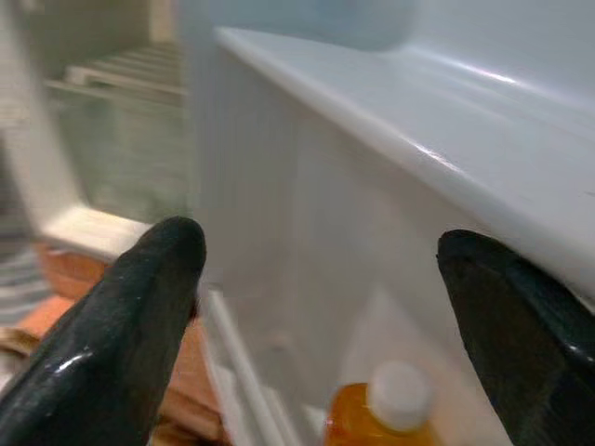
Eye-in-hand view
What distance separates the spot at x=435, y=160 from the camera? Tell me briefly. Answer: It's roughly 88 mm from the lens.
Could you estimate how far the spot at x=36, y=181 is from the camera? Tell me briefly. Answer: The depth is 576 mm.
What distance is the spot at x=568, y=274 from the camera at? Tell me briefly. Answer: Close to 68 mm.
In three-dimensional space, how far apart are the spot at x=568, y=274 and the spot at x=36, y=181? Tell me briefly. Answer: They're about 681 mm apart.
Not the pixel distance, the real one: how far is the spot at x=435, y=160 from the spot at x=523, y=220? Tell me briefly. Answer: They're about 24 mm apart.
